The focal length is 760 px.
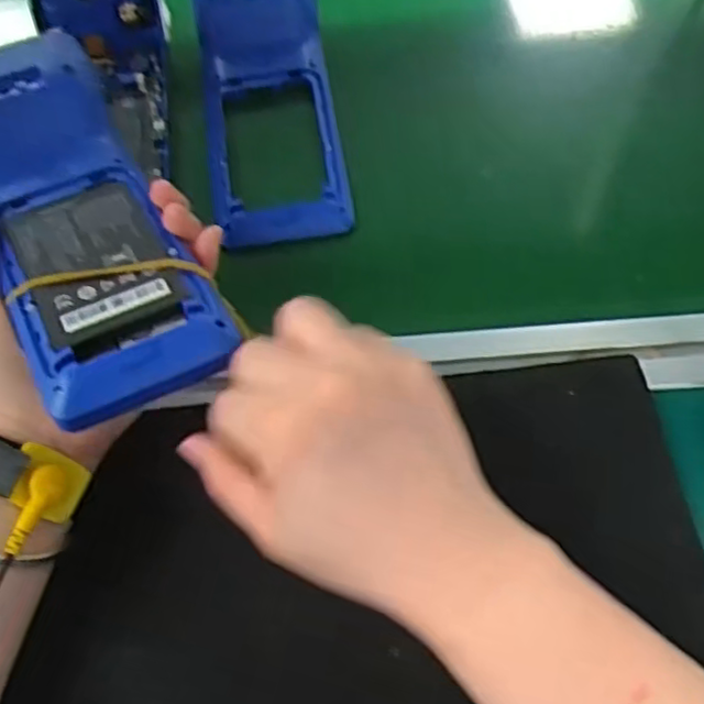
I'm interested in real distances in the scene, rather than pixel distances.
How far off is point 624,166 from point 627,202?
46mm

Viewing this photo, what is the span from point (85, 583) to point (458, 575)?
18.1 centimetres

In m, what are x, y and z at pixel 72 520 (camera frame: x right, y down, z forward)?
(-0.123, 0.074, 0.327)

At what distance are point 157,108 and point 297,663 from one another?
0.35 meters

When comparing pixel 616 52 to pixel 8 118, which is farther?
pixel 616 52

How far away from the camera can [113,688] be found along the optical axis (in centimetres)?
32.2

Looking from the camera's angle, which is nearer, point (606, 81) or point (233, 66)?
point (233, 66)

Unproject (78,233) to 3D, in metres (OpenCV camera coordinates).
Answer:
(-0.126, -0.055, 0.348)

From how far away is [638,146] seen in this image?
0.84m

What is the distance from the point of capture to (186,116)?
20.03 inches

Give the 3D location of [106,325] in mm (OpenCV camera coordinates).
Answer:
(-101, -11, 309)

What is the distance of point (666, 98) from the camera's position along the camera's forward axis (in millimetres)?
794

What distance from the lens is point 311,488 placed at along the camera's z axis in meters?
0.26

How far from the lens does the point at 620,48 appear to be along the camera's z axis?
2.510 feet

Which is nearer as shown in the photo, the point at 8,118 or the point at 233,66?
the point at 8,118

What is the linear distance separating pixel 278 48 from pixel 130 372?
11.84 inches

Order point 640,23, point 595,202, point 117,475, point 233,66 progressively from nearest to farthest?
1. point 117,475
2. point 233,66
3. point 640,23
4. point 595,202

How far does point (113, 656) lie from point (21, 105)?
10.42 inches

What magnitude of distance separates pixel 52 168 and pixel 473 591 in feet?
0.92

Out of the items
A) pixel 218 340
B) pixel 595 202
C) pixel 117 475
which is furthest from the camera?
pixel 595 202

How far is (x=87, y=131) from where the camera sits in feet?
1.22

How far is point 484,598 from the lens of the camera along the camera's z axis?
0.820 feet

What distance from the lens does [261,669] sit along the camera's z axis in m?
0.32
